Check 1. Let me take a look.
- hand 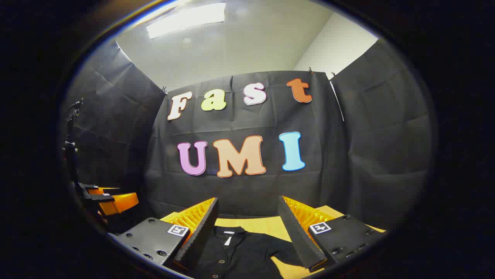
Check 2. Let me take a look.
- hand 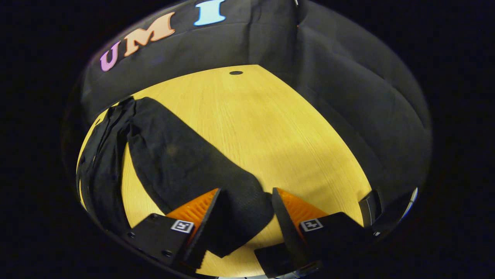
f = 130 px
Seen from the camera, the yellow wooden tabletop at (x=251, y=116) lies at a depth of 22.7 cm.
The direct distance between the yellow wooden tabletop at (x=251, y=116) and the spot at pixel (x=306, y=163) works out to 13.4 cm.
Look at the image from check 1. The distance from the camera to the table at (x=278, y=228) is 58.2 cm.
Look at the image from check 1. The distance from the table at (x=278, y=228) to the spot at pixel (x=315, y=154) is 62.9 cm.
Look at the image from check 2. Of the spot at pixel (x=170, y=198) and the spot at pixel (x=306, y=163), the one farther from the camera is the spot at pixel (x=306, y=163).
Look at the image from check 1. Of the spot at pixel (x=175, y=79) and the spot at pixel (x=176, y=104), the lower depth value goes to the spot at pixel (x=176, y=104).
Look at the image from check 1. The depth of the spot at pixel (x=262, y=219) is 73.6 cm.
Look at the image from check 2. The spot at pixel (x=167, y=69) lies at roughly 48.5 cm from the camera.
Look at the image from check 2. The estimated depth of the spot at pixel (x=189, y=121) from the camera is 22.7 cm.
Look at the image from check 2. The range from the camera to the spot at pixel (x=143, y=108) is 28.5 cm.
